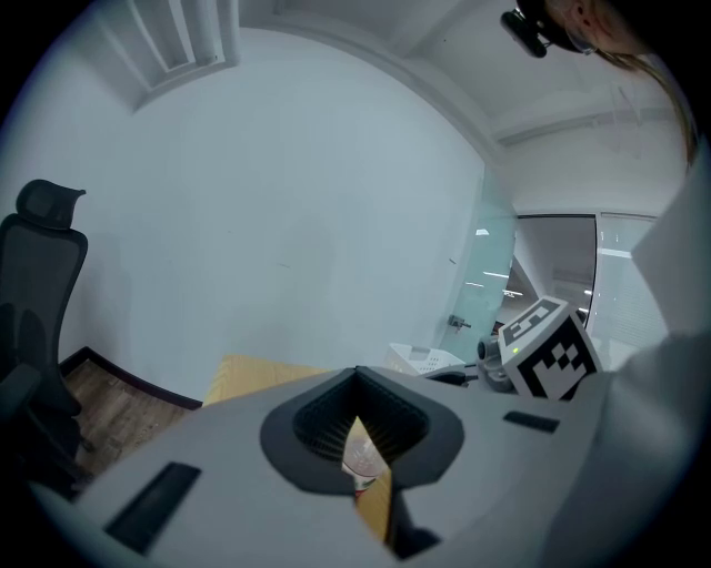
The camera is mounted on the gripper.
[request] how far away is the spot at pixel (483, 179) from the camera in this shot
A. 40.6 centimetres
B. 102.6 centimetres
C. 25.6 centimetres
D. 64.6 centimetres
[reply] B. 102.6 centimetres
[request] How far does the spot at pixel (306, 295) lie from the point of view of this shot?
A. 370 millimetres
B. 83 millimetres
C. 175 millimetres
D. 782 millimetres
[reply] D. 782 millimetres
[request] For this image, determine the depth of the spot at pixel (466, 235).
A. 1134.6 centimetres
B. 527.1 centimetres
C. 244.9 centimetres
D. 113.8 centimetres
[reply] D. 113.8 centimetres
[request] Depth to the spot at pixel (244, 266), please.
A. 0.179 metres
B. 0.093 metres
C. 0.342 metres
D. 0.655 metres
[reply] D. 0.655 metres
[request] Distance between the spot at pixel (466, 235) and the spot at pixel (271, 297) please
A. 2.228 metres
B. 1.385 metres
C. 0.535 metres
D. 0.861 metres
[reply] B. 1.385 metres
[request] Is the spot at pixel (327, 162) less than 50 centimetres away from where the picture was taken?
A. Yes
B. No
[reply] B. No
